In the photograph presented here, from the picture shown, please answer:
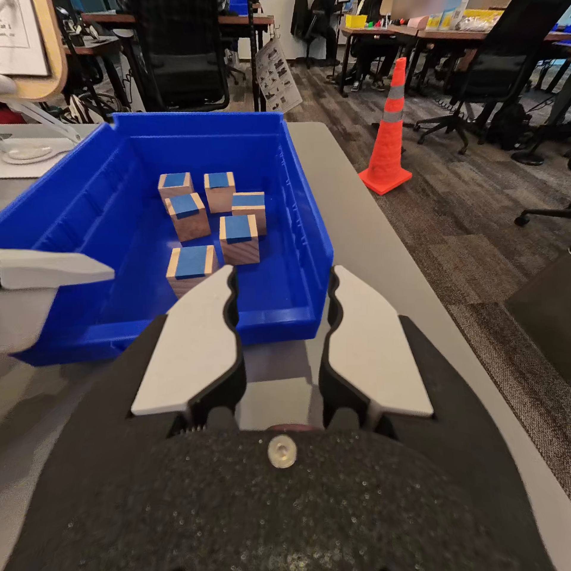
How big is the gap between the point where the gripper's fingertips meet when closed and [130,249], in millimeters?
227

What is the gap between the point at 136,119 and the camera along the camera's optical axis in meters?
0.29

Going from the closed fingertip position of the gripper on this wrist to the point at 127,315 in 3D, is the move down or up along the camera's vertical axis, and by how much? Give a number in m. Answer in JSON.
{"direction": "down", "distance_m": 0.037}

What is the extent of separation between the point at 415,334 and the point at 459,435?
0.109 ft

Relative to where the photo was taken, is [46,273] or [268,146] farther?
[268,146]

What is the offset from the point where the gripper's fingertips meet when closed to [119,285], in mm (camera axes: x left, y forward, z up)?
(170, 102, -10)

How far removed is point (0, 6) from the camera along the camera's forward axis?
274 millimetres

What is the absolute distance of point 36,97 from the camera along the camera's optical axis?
306mm

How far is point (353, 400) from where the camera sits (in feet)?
0.22

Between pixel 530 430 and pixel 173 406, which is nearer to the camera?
pixel 173 406

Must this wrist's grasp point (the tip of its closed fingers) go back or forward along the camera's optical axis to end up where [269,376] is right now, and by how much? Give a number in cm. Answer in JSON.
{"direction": "forward", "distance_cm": 5.1}

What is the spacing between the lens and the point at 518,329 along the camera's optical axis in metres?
1.05

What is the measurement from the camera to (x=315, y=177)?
1.369ft

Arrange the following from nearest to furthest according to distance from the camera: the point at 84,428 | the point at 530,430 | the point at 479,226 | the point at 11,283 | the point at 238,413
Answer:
1. the point at 84,428
2. the point at 11,283
3. the point at 238,413
4. the point at 530,430
5. the point at 479,226

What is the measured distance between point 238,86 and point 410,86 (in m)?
2.72

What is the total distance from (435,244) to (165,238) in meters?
1.53

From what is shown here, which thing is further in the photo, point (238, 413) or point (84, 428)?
point (238, 413)

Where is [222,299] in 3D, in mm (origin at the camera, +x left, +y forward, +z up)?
(26, 98, -6)

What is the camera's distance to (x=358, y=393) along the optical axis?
6.5 centimetres

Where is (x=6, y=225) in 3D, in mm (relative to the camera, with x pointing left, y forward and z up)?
(181, 155, 39)

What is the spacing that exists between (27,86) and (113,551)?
0.49m

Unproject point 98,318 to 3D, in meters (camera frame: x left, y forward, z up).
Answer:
(0.170, 0.218, -0.030)

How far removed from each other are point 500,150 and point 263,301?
3.23 meters

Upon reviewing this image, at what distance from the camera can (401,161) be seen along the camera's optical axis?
6.958ft

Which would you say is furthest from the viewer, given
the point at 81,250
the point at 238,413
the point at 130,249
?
the point at 130,249

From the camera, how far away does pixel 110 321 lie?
0.22 metres

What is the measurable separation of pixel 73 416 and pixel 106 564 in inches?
1.37
